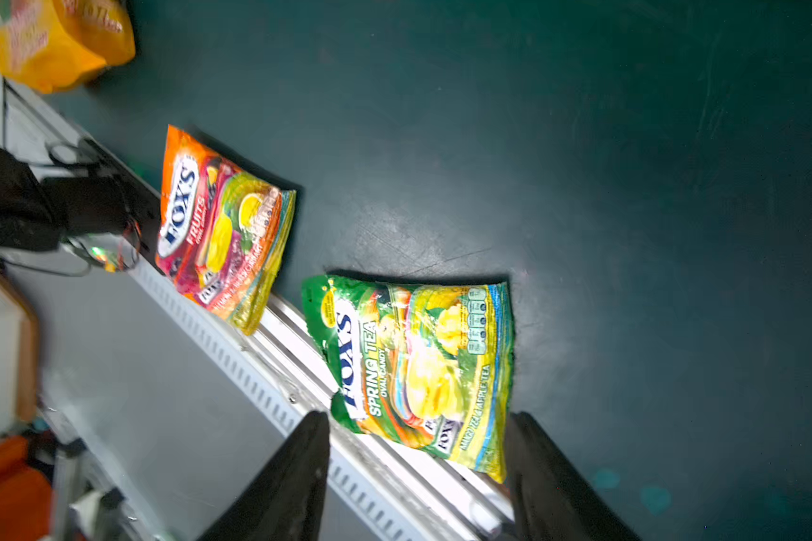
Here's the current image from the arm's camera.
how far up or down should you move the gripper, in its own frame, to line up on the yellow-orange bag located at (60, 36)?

Up 12 cm.

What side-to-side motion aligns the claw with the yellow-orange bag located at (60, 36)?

Left 32 cm.

